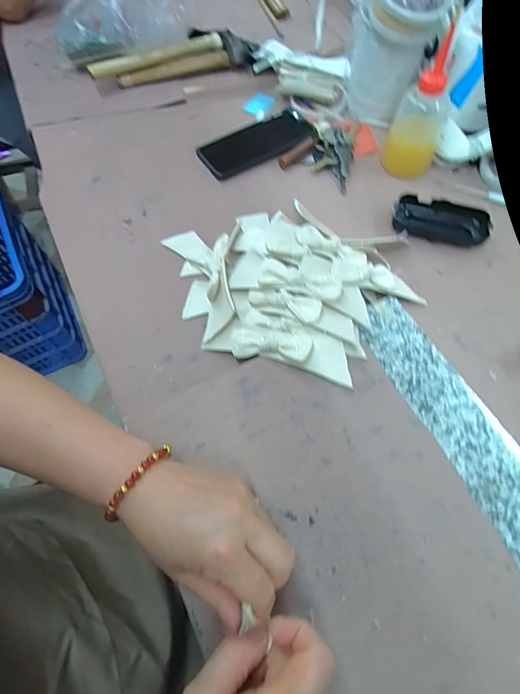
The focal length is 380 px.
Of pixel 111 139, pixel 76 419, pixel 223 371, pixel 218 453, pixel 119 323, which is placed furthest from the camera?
pixel 111 139

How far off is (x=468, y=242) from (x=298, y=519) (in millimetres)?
377

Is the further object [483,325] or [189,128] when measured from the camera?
[189,128]

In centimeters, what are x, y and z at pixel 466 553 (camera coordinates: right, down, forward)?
(15.9, 15.9, 29.3)

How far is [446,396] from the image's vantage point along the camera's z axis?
355 mm

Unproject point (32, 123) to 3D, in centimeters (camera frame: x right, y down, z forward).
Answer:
(-33.8, -33.2, 56.7)

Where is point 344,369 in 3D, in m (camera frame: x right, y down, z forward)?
(0.079, 0.021, 0.356)

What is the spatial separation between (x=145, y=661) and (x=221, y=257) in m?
0.370

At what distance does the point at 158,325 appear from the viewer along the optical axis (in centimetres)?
41.8

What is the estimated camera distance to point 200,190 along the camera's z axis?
50.5 centimetres

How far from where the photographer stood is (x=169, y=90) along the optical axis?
602 millimetres

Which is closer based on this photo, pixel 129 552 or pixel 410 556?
pixel 410 556

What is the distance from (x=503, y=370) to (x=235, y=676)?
0.357 metres

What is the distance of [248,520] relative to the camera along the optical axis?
0.802 feet

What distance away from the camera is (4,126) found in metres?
0.871

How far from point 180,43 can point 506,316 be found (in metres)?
0.631

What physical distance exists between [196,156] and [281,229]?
0.707ft

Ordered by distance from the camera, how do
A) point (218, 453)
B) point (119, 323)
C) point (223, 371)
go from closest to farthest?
point (218, 453), point (223, 371), point (119, 323)

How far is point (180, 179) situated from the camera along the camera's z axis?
1.684ft

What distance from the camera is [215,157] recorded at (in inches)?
21.00

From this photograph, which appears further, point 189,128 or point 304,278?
point 189,128

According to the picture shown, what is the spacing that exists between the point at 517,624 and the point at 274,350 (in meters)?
0.275

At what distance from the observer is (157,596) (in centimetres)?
35.0
